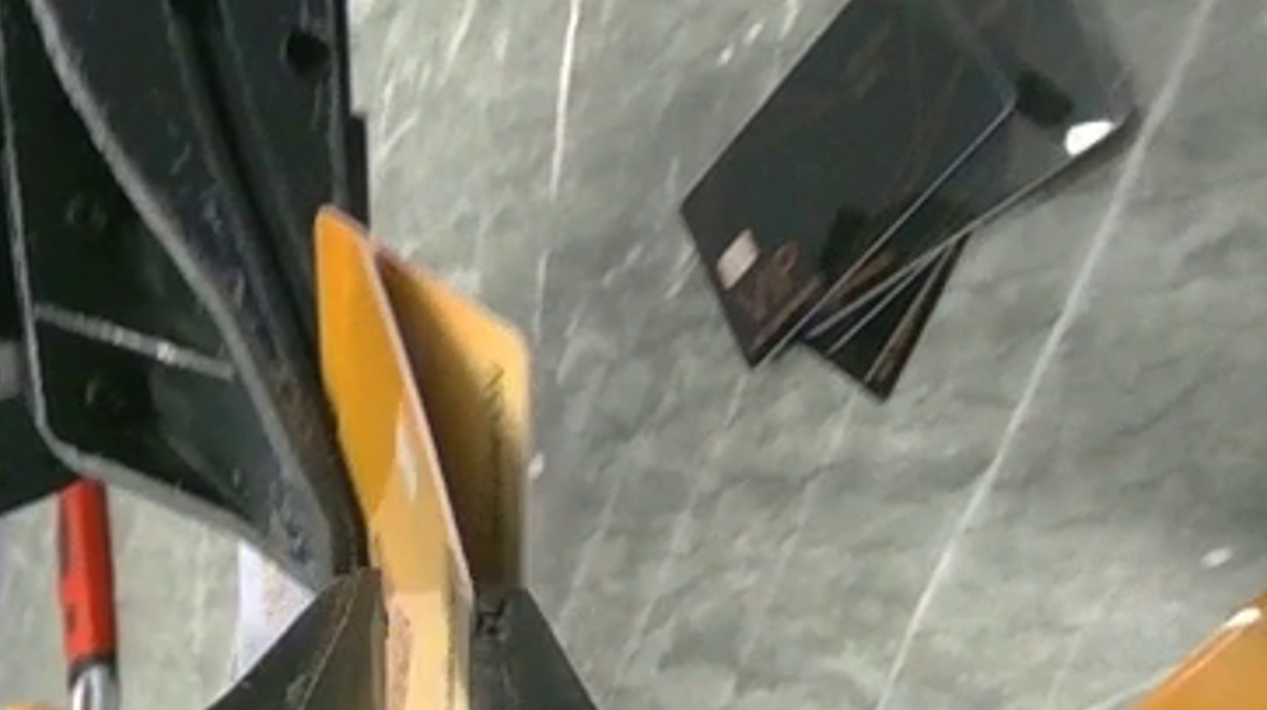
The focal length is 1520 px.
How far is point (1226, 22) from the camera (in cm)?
26.3
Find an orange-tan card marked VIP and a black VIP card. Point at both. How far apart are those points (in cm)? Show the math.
Orange-tan card marked VIP: pixel (365, 368), depth ≈ 17.8 cm
Black VIP card: pixel (883, 113), depth ≈ 32.4 cm
Difference across the image ≈ 11.6 cm
Depth difference = 32.4 − 17.8 = 14.6 cm
Distance = √(difference across the image² + depth difference²) = √(11.6² + 14.6²) = 18.6 cm
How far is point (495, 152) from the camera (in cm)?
46.3
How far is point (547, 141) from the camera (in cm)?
44.1
